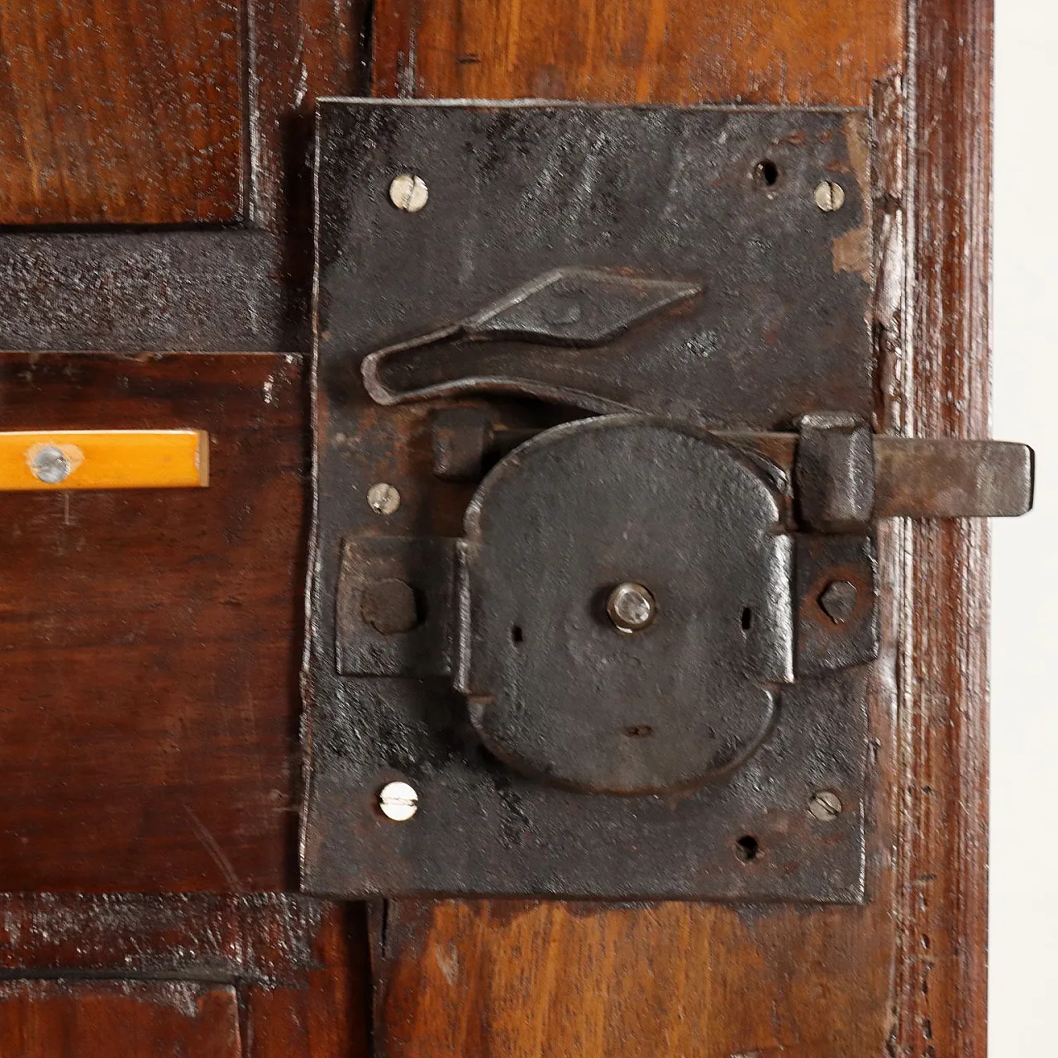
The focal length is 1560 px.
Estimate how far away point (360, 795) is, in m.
0.42
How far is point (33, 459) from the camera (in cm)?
40.0
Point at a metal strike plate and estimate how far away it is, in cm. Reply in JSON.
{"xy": [600, 506], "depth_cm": 40.2}
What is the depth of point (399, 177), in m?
0.42
